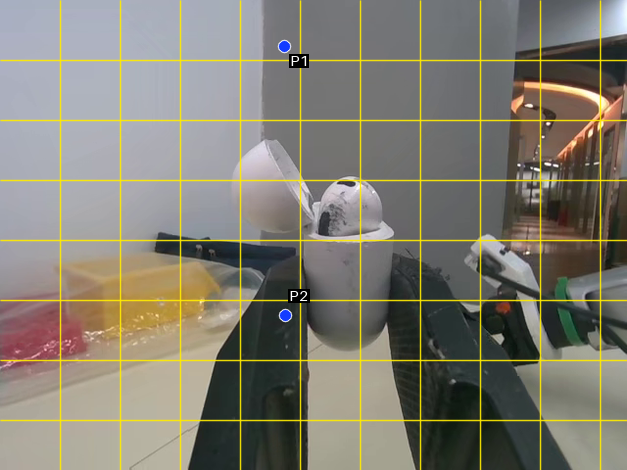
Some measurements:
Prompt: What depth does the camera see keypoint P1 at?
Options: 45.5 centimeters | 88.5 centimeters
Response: 88.5 centimeters

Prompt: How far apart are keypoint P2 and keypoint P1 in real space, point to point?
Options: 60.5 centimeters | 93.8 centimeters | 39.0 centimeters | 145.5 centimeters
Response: 93.8 centimeters

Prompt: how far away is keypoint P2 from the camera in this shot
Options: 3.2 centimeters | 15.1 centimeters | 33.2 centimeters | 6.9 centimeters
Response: 6.9 centimeters

